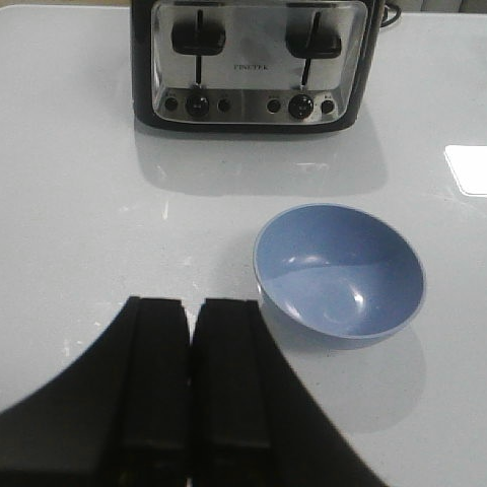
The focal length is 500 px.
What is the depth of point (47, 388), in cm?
7.8
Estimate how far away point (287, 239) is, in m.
0.448
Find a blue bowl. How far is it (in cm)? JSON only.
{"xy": [340, 278], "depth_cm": 45.0}
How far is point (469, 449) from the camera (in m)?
0.353
